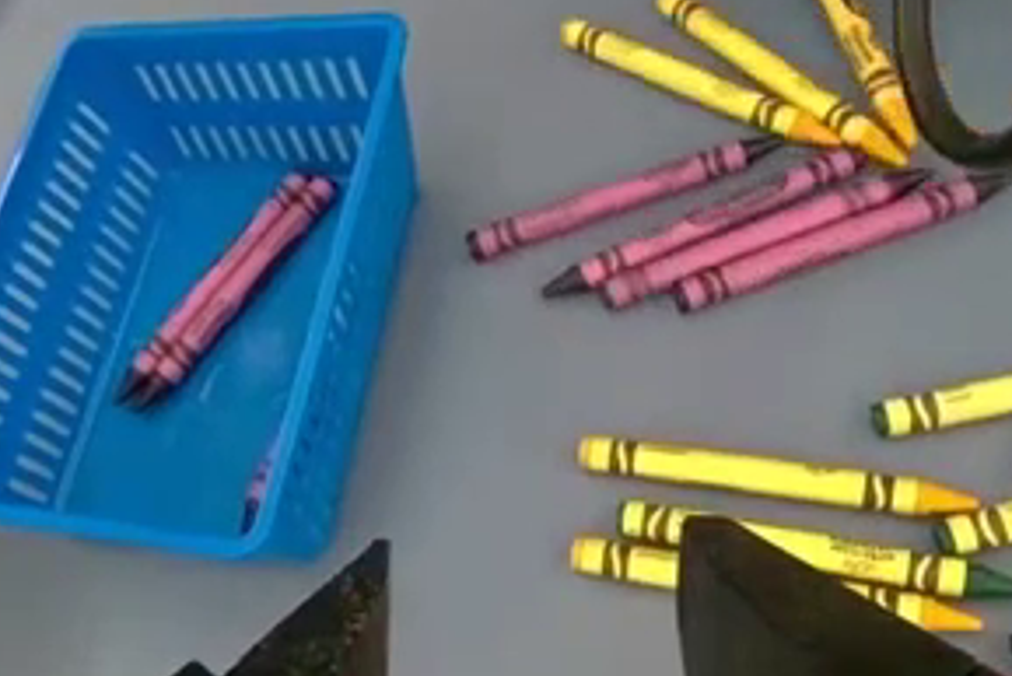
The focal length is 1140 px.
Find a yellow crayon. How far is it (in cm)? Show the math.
Position in the image: (887, 492)
Opposite edges: (578, 449), (977, 506)
Apparent span = sqrt((977 - 578)^2 + (506 - 449)^2) = 403 px
Real span ≈ 9.3 cm
Distance = focal length * real span / apparent span = 1140 * 9.3 / 403 = 26.3 cm
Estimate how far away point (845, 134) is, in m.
0.30
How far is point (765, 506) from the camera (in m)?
0.28
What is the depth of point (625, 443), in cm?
28.8
